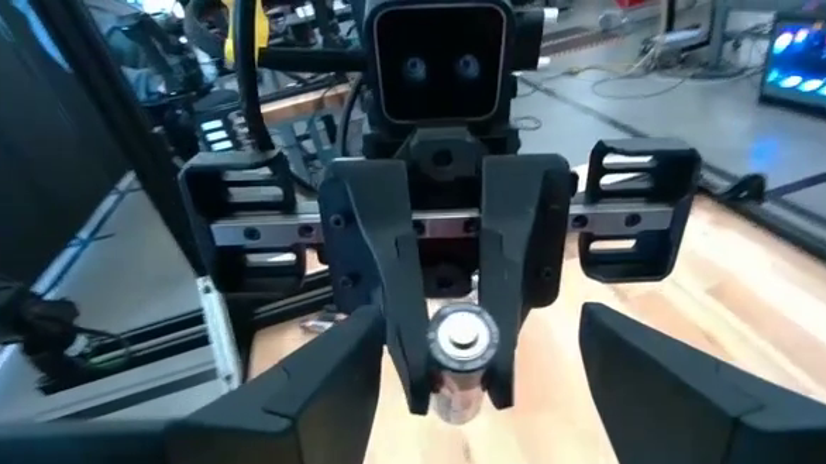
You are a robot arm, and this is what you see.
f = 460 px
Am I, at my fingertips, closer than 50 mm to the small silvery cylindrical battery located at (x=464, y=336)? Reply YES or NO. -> YES
